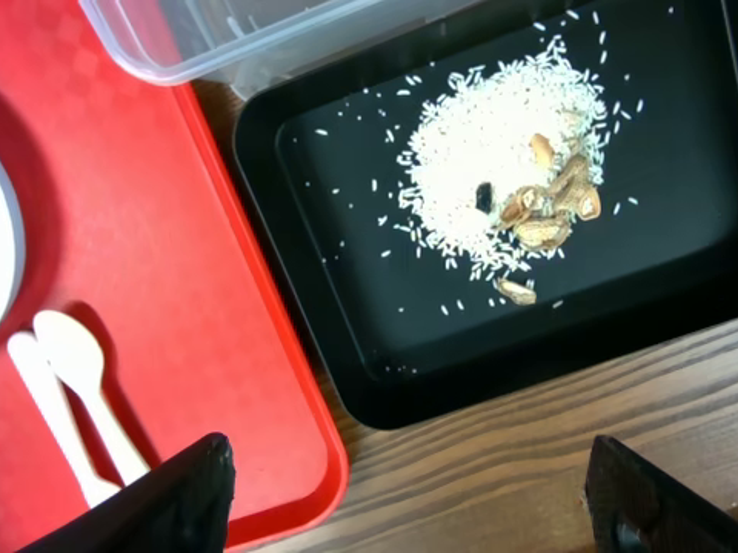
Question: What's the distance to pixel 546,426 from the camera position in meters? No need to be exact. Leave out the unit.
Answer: 0.31

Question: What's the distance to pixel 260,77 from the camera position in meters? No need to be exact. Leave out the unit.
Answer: 0.26

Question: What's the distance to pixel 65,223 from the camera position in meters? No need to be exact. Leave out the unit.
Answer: 0.30

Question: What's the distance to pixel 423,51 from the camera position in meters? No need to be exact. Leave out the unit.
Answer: 0.26

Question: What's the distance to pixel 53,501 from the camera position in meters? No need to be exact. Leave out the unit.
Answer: 0.35

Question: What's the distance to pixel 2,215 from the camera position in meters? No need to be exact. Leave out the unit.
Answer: 0.29

